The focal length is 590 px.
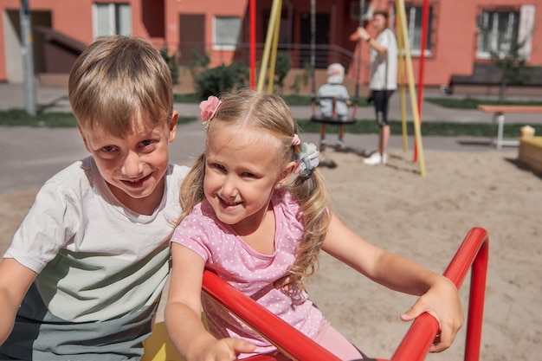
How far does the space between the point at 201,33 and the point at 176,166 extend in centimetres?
1830

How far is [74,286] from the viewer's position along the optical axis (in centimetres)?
147

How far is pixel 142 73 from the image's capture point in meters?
1.40

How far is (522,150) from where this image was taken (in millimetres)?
7129

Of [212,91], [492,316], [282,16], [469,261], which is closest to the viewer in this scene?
[469,261]

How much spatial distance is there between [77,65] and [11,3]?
21.5 meters

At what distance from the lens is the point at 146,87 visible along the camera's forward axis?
1.39 metres

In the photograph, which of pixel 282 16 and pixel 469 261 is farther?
pixel 282 16

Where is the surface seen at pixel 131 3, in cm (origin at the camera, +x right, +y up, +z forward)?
(-459, 583, 1922)

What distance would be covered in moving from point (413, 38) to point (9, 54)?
14.0 m

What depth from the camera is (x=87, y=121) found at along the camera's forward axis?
4.49 ft

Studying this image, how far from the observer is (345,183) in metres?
5.90

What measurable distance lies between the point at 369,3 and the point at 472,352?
17.8 meters

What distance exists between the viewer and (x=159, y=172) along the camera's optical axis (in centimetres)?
148

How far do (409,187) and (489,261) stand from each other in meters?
2.07

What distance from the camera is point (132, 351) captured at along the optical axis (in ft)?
5.14

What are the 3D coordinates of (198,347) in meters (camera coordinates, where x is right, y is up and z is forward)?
(-0.13, -0.29, 1.03)

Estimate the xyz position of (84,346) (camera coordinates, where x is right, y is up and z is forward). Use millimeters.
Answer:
(-474, -422, 1487)

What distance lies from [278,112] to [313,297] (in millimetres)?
1949

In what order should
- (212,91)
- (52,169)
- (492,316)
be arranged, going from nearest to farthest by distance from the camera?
(492,316) → (52,169) → (212,91)

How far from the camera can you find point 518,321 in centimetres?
296

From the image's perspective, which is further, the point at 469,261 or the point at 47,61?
the point at 47,61

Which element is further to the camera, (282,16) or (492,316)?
(282,16)
